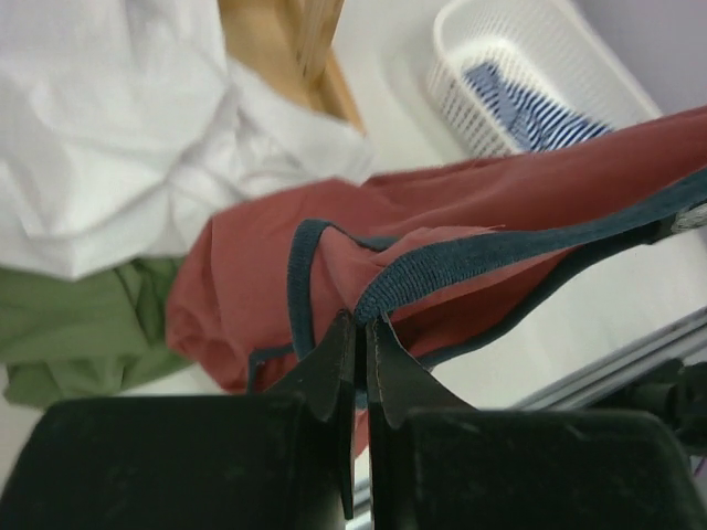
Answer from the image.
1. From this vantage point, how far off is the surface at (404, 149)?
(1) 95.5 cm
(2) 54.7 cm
(2) 54.7 cm
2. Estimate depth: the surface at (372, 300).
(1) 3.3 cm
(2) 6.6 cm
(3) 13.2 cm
(3) 13.2 cm
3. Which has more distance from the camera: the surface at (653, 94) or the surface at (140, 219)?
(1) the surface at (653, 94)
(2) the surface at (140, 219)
(1) the surface at (653, 94)
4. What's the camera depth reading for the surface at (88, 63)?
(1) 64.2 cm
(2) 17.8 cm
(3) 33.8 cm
(3) 33.8 cm
